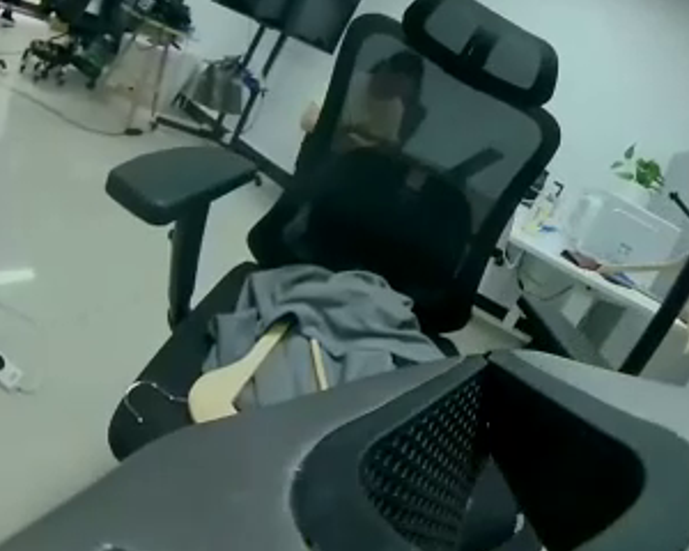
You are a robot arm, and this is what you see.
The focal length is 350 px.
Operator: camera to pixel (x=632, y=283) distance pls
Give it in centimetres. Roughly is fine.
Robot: Around 87 cm.
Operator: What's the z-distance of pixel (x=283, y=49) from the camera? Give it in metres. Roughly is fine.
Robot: I'd say 2.11 m.
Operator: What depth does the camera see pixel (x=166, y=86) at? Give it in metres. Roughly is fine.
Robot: Approximately 2.57 m.
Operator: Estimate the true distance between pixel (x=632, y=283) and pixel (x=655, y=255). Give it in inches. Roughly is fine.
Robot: Close to 5 in.
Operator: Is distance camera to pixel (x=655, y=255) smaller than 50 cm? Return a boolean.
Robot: False
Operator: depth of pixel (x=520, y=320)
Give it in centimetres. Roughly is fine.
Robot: It's 193 cm away.
